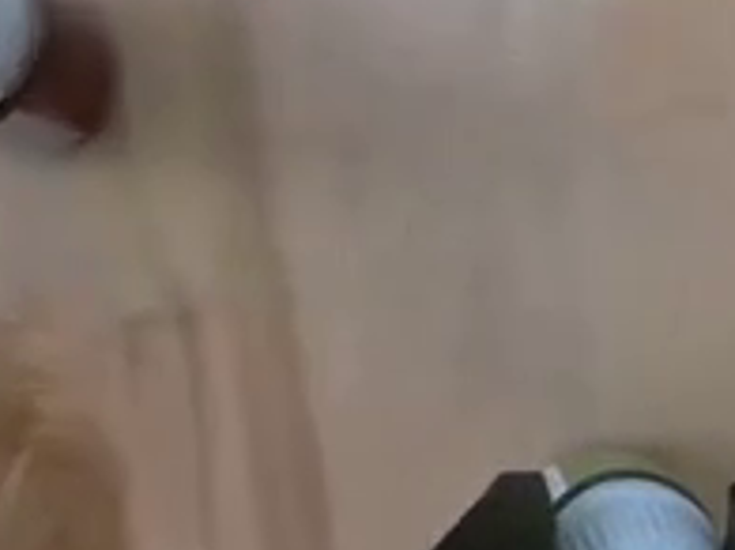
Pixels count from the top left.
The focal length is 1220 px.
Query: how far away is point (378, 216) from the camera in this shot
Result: 14.0 cm
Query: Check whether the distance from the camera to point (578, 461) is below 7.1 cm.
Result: Nope
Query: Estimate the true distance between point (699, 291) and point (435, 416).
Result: 3.3 cm
